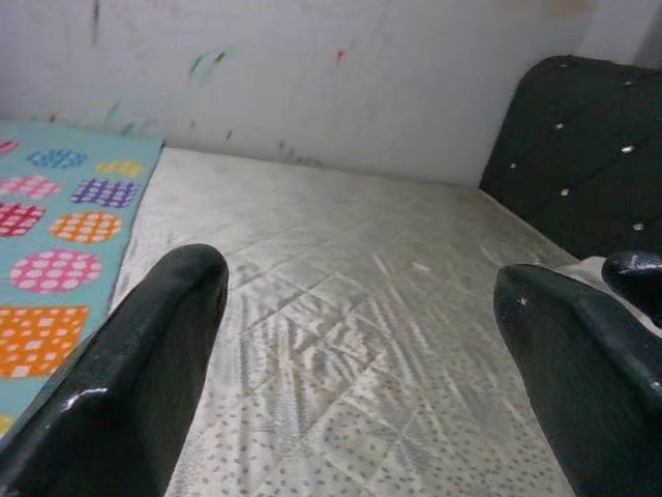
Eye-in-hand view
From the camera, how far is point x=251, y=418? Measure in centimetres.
~52.4 centimetres
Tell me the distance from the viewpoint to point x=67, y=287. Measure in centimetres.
~65.4 centimetres
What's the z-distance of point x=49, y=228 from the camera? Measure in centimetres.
~77.7 centimetres
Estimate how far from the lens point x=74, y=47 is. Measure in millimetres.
~1154 millimetres
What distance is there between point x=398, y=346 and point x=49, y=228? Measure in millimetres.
~671 millimetres
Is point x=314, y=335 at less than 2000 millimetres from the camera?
Yes
